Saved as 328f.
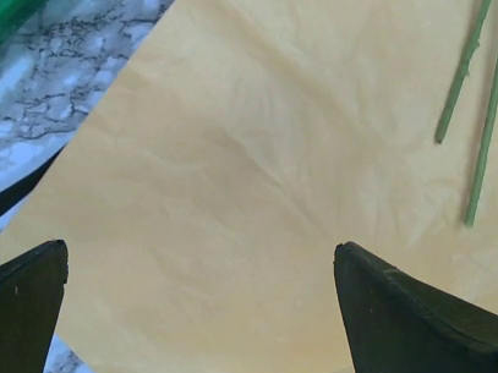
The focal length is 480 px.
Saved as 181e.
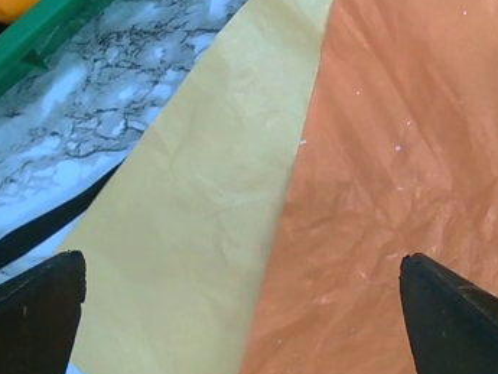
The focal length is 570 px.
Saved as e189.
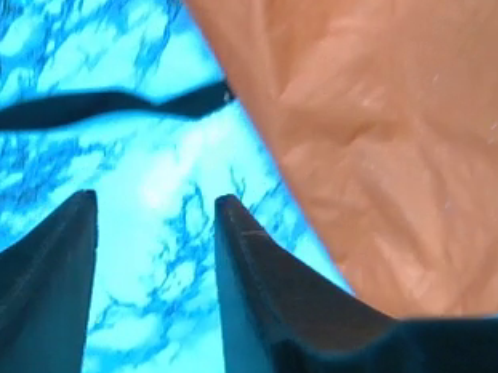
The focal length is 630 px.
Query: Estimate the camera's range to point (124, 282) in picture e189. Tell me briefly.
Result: Point (124, 282) in picture e189 sits about 39.5 cm away.
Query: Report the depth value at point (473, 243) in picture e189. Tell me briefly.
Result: I'd say 31.9 cm.
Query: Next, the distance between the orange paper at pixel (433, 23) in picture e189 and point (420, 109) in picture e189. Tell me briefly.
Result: I get 4.2 cm.
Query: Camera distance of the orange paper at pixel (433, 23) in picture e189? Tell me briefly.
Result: The depth is 30.2 cm.
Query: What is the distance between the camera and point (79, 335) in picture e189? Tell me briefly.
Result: That's 12.3 cm.
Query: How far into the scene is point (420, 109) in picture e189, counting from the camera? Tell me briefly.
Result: About 31.5 cm.
